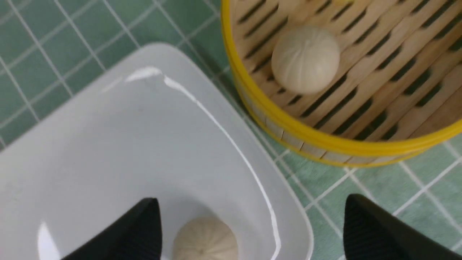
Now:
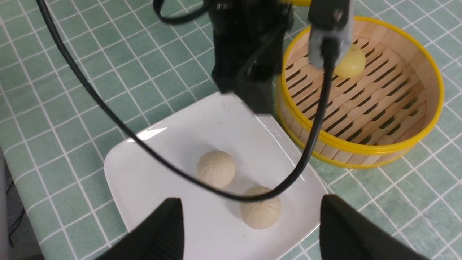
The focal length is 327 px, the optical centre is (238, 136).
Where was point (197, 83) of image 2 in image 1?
[106, 41]
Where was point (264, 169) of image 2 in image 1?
[210, 181]
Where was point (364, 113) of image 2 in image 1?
[377, 68]
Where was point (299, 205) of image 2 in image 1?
[265, 240]
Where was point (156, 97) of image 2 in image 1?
[46, 75]
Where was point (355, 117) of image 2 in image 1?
[362, 78]
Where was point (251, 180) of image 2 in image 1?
[190, 201]
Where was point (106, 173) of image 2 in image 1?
out of view
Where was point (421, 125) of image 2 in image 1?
out of view
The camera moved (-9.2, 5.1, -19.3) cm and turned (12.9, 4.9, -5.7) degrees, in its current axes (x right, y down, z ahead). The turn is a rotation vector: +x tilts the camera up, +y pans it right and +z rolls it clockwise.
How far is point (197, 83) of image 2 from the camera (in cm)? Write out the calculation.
Match in image 1: (106, 41)
Lens distortion: small
With the camera's turn undone = (106, 41) rotated by (-12.9, -4.9, 5.7) degrees = (85, 101)
Parallax in x = 85 - 197 = -112 px
Pixels from centre = 85 - 238 = -153 px
Depth = (focal length × move right - pixels from centre × move ahead) / parallax = (327 × (-9.2) - (-153) × (-19.3)) / (-112) = (-3008.4 - 2952.9) / (-112) = -5961.3 / (-112) = 53.2 cm
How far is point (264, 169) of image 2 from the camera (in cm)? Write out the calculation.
Match in image 1: (210, 181)
Lens distortion: small
With the camera's turn undone = (210, 181) rotated by (-12.9, -4.9, 5.7) degrees = (170, 256)
Parallax in x = 170 - 264 = -94 px
Pixels from centre = 170 - 238 = -68 px
Depth = (focal length × move right - pixels from centre × move ahead) / parallax = (327 × (-9.2) - (-68) × (-19.3)) / (-94) = (-3008.4 - 1312.4) / (-94) = -4320.8 / (-94) = 46.0 cm
